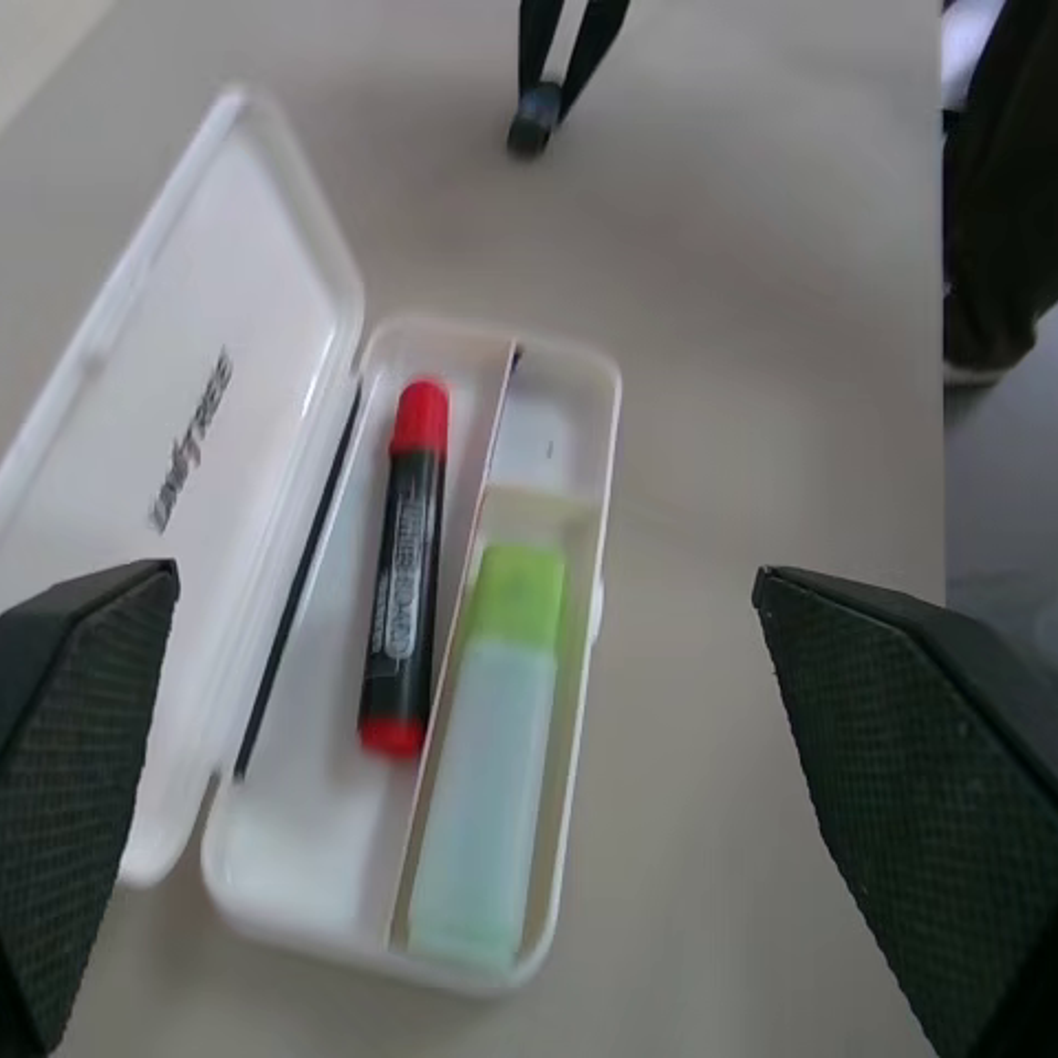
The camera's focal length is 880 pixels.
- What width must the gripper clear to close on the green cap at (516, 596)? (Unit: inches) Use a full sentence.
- The width of the green cap at (516, 596) is 0.9 in.
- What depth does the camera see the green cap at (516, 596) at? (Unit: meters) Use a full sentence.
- Along the camera's viewing axis, the green cap at (516, 596) is 0.232 m out.
